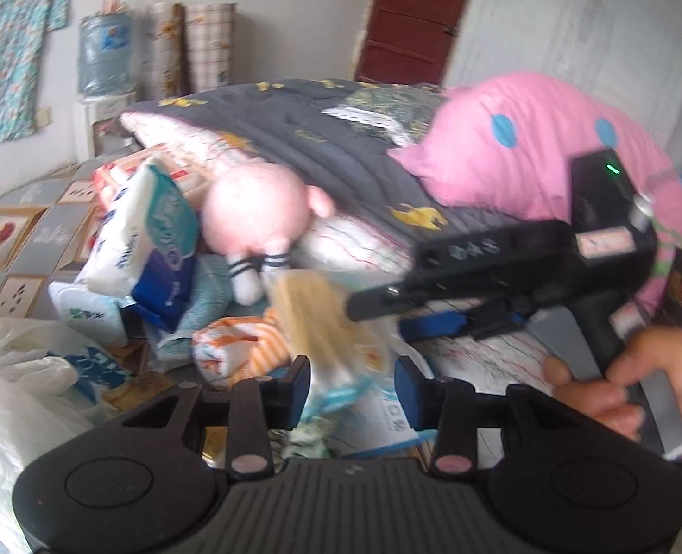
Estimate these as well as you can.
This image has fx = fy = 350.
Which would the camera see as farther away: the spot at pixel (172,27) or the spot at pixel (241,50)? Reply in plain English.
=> The farther one is the spot at pixel (241,50).
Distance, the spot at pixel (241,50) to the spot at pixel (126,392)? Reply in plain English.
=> Approximately 84.6 inches.
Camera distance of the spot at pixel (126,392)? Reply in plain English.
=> That's 6.1 inches.
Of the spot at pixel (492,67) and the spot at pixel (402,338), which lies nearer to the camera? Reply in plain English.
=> Should be the spot at pixel (402,338).
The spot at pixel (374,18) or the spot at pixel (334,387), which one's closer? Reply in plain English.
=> Closer: the spot at pixel (334,387)
